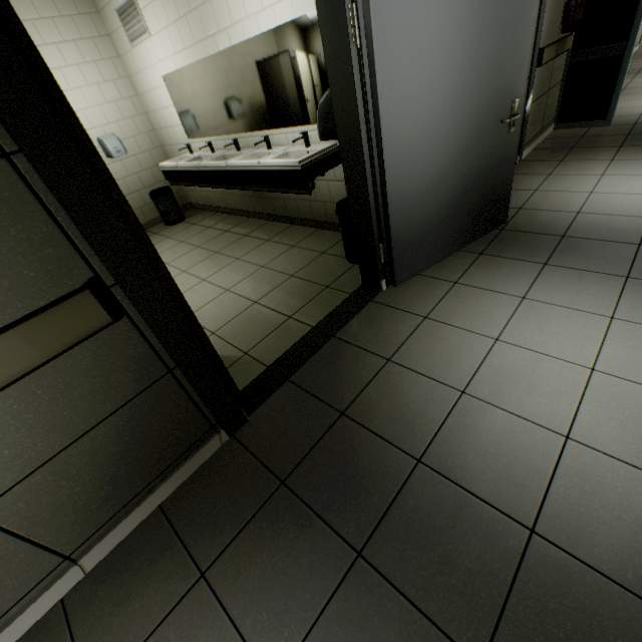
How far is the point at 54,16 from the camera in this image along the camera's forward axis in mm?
4285

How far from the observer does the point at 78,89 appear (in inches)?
184

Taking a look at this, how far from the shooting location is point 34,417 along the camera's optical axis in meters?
1.22

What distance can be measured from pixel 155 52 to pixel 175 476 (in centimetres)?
527

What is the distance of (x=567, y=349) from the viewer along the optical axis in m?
1.92

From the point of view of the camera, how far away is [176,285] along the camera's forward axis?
1460 mm

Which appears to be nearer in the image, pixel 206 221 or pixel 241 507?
pixel 241 507

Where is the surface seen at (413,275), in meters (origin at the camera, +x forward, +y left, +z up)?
(2.79, -0.81, 0.40)

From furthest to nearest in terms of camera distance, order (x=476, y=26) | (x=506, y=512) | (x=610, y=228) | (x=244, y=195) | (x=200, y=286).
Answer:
(x=244, y=195)
(x=200, y=286)
(x=610, y=228)
(x=476, y=26)
(x=506, y=512)

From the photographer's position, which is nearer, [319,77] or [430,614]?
[430,614]

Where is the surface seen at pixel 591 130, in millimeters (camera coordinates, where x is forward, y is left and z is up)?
(4707, -3964, 2787)

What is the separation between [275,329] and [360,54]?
1.91m

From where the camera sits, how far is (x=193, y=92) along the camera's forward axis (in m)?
4.24

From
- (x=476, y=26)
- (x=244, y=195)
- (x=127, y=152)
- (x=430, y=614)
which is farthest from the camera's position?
(x=127, y=152)

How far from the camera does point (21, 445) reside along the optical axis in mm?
1216

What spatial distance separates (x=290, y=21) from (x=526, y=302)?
3.07 metres

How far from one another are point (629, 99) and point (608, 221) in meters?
4.74

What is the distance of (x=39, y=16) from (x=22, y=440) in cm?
591

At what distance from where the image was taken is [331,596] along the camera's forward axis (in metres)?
1.28

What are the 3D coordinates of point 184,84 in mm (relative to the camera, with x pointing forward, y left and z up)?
(4266, 1820, 3139)

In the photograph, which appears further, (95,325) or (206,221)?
(206,221)

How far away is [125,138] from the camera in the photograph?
524 centimetres

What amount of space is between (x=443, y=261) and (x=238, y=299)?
2.00 m
